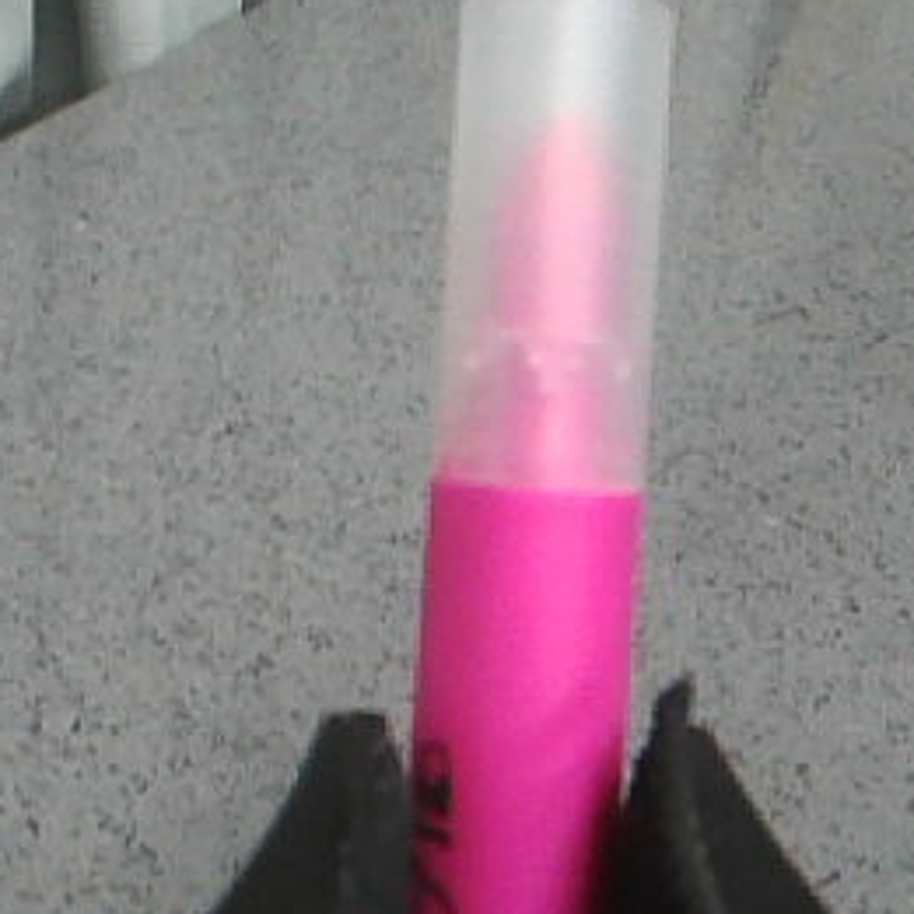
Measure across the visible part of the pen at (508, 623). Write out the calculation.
True span ≈ 1.3 cm
Opposite edges: (422, 617), (631, 632)
Span in pixels = sqrt((631 - 422)^2 + (632 - 617)^2) = 210 px
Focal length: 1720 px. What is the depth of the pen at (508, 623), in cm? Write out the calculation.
Distance = focal length * true span / span in pixels = 1720 * 1.3 / 210 = 10.6 cm
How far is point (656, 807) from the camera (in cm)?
9.9
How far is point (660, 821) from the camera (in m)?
0.10
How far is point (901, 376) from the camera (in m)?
0.45
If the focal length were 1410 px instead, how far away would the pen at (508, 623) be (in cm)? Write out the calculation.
Distance = focal length * true span / span in pixels = 1410 * 1.3 / 210 = 8.7 cm
